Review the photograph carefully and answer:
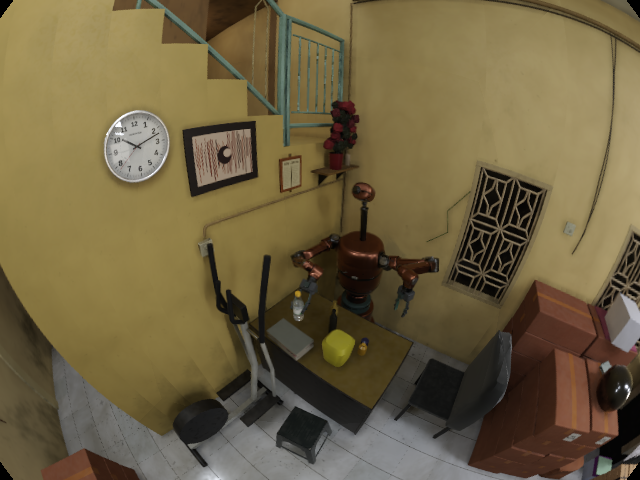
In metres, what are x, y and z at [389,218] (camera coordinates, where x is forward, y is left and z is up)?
(2.025, -0.620, 0.192)

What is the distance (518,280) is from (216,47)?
4.735m

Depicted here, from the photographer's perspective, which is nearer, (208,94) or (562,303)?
(208,94)

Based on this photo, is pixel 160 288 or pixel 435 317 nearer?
pixel 160 288

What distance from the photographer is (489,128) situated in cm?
120.4

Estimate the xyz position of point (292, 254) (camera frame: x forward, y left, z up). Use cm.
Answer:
(180.9, 21.3, -11.2)

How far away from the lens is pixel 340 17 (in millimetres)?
1431

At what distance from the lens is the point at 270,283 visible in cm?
183.1

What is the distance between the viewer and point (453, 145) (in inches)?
56.33

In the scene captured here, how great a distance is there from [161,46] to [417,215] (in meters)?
2.066

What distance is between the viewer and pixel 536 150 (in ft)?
3.374

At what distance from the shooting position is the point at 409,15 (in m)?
1.121

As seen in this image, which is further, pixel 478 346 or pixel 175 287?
pixel 478 346

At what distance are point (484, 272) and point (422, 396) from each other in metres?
1.109

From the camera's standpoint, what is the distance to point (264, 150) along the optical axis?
1.358 meters

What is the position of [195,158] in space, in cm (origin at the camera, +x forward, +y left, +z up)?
(100.4, 61.8, 40.5)

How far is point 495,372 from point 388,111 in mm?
1972

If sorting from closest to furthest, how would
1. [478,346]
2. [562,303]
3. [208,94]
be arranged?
[208,94], [562,303], [478,346]

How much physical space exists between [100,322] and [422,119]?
2.440 m

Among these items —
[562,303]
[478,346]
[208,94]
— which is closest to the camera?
[208,94]

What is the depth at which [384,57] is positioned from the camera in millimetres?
1429

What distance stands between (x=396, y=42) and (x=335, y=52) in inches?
23.05

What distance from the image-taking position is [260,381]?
74.93 inches
